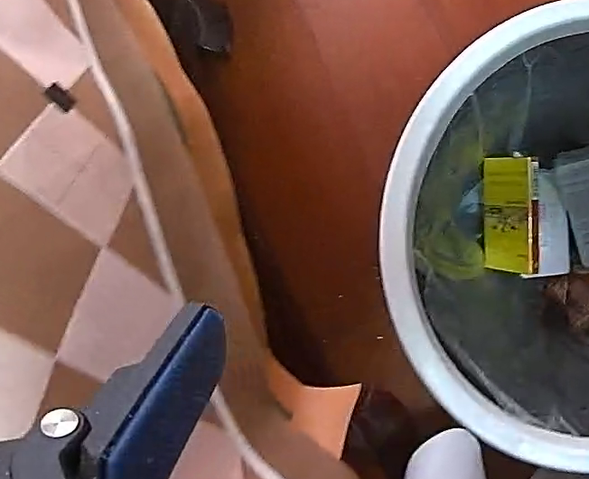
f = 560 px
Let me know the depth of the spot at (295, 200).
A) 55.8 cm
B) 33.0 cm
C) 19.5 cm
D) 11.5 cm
A
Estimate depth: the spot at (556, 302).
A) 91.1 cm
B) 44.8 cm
B
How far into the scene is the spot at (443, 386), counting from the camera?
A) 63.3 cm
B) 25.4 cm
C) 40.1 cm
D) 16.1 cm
B
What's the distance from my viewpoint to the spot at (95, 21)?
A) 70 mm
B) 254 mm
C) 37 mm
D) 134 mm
B
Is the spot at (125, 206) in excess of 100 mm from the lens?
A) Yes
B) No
A
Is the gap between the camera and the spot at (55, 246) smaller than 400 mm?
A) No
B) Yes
B
